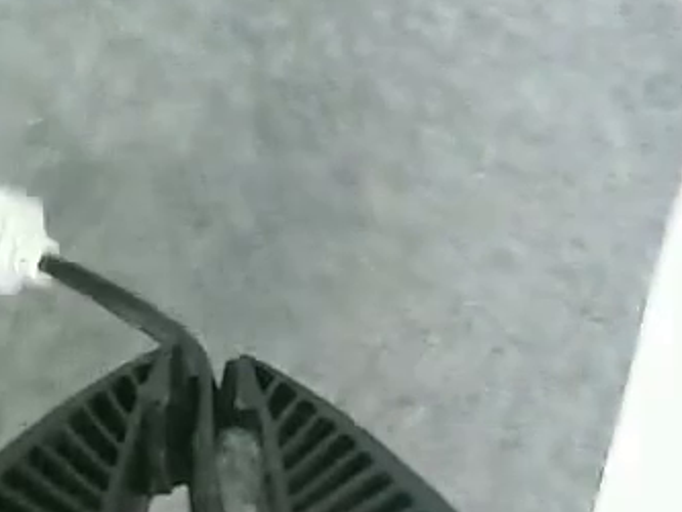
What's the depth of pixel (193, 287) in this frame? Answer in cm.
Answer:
30.9 cm
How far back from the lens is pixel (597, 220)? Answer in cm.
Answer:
42.3 cm
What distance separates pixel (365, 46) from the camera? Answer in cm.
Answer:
34.6 cm
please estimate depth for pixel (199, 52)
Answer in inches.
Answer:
12.1 in
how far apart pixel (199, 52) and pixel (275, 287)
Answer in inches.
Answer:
3.4 in
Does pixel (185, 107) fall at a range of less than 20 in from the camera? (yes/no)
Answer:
yes
